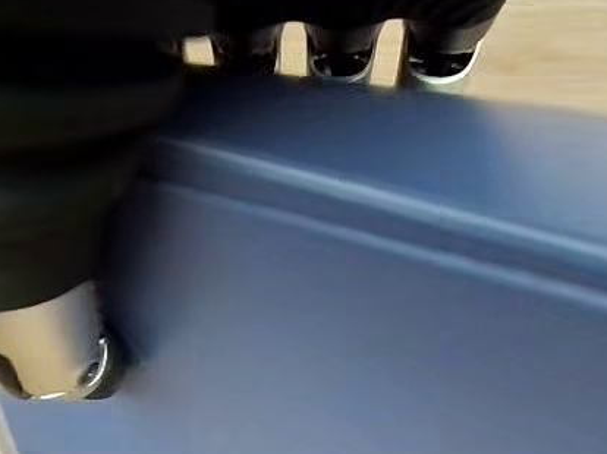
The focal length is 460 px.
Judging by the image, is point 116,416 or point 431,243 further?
point 116,416

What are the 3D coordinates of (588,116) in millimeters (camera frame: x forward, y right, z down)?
(93, 50, -19)

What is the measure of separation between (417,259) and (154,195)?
0.043m

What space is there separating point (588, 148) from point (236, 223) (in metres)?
0.056

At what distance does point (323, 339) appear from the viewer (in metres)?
0.080

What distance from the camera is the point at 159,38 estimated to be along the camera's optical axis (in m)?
0.062

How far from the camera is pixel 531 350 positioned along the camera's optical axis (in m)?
0.073

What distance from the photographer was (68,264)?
0.069 m

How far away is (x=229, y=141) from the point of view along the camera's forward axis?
7.2 cm

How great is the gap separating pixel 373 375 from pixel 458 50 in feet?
0.241

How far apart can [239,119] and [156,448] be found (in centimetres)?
8.3

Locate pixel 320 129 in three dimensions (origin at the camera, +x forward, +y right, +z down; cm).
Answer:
(7.9, 0.2, -1.6)

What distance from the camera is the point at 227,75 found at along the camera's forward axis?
0.093 m

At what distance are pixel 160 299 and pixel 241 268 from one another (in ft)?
0.072

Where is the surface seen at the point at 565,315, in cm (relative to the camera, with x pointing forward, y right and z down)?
(7.0, 3.6, 1.2)

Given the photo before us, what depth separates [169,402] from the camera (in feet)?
0.325

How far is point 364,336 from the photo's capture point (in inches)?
3.07

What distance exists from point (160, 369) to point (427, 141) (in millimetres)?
69

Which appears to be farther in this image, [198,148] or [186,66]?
[186,66]

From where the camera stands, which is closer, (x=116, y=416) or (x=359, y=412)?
(x=359, y=412)

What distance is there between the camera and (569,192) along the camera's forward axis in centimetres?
7.2
